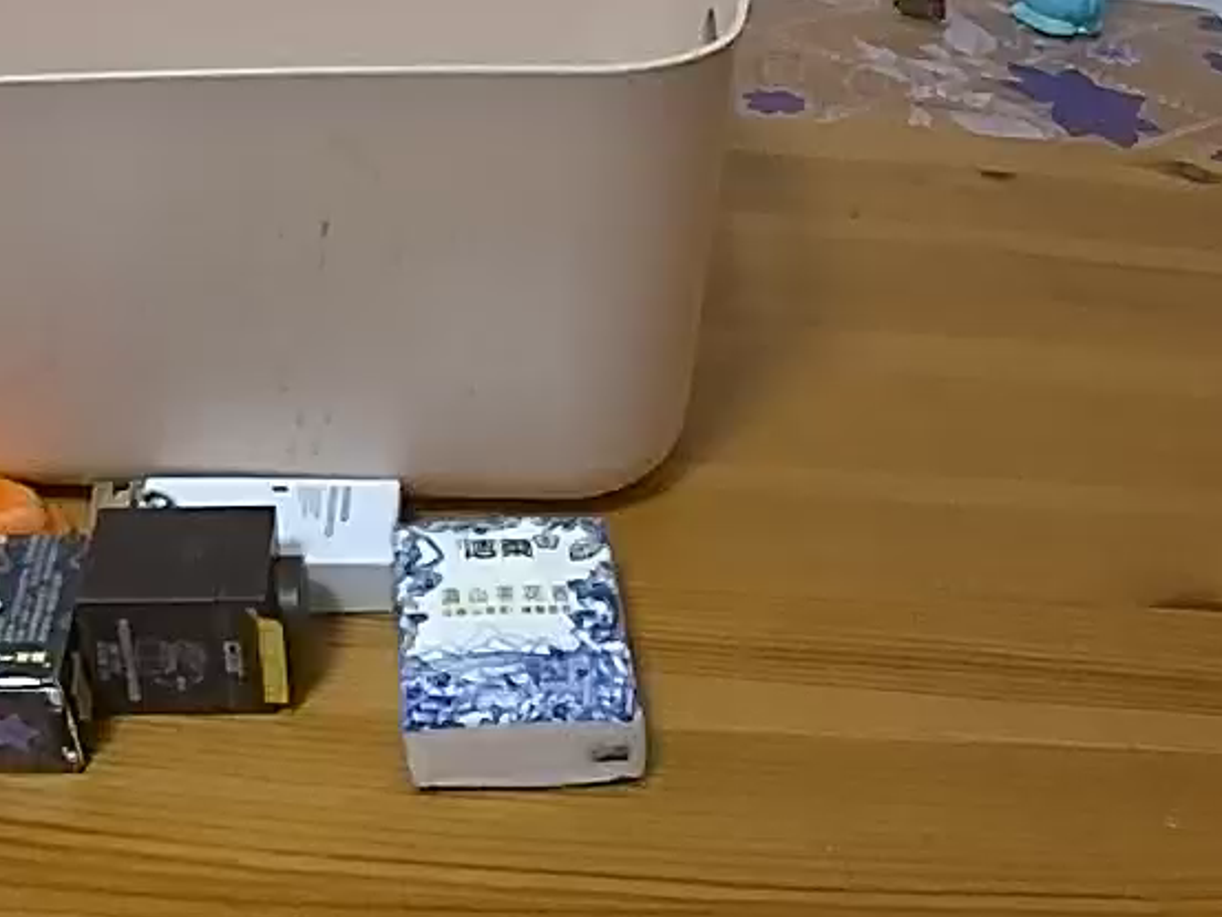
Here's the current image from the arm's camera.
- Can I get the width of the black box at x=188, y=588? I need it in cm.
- Close to 4 cm.
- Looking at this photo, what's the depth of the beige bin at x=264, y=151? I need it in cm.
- The camera is 33 cm from the beige bin at x=264, y=151.
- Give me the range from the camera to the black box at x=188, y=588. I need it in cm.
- Estimated at 33 cm.
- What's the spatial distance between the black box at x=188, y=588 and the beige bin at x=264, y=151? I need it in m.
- Best guess: 0.09 m.
